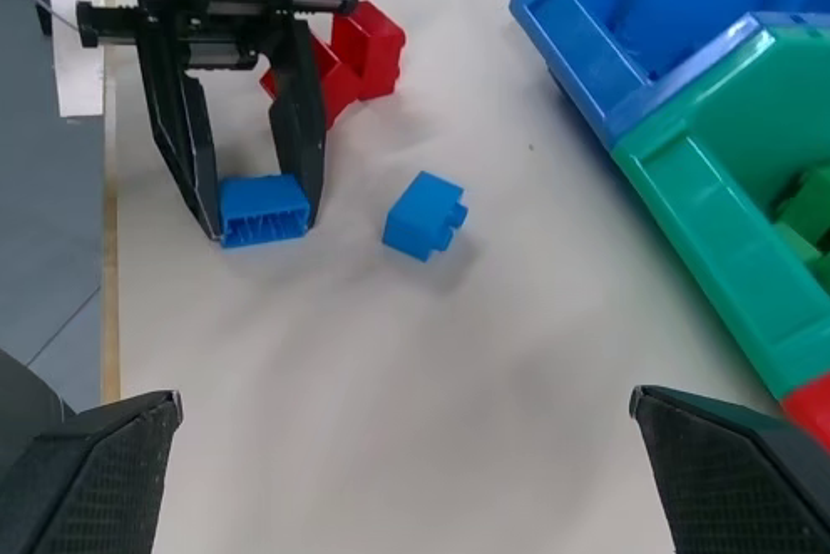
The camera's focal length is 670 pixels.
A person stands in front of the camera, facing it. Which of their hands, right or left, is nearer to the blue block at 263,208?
Right.
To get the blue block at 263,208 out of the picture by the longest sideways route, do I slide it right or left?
Right.
